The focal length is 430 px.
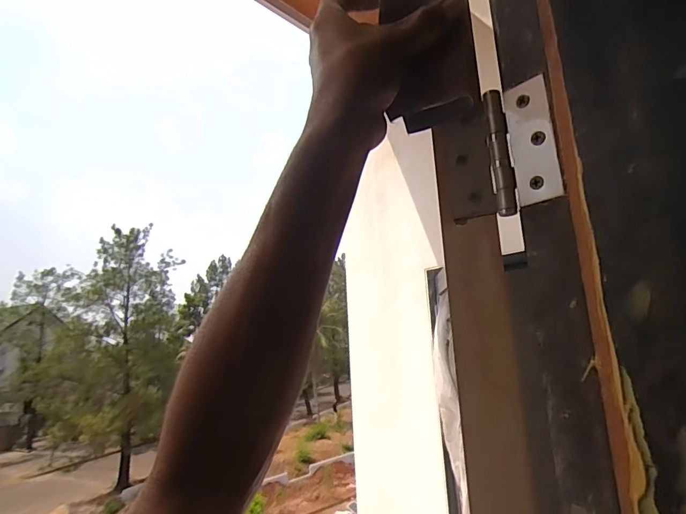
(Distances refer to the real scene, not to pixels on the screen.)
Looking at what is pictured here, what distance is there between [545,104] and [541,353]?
14.3cm

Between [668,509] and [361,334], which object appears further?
[361,334]

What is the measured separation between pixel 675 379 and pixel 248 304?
209 millimetres

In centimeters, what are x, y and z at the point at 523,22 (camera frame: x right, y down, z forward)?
(11.1, -14.3, 26.1)

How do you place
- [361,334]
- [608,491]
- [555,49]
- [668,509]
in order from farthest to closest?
[361,334], [555,49], [608,491], [668,509]

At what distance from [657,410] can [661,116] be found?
0.430 ft

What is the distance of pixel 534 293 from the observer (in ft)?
0.792

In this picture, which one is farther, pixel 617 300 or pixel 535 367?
pixel 535 367

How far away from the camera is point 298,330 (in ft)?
0.894

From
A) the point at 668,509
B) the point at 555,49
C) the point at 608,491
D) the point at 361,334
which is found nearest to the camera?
the point at 668,509

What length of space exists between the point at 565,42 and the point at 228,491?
0.306 metres

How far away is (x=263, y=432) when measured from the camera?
0.848 ft

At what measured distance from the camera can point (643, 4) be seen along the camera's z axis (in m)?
0.203

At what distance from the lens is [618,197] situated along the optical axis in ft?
0.670

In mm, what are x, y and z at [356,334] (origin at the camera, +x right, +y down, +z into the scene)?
(82, 483, 2660)

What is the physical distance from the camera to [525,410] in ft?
0.782

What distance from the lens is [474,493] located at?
0.240m

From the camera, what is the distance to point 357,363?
2.675m

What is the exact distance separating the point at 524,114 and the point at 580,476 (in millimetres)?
202

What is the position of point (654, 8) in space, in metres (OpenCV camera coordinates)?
(0.146, -0.117, 0.200)

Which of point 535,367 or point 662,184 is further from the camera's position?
point 535,367

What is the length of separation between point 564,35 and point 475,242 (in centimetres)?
12.1

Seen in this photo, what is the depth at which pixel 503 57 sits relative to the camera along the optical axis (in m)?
0.269
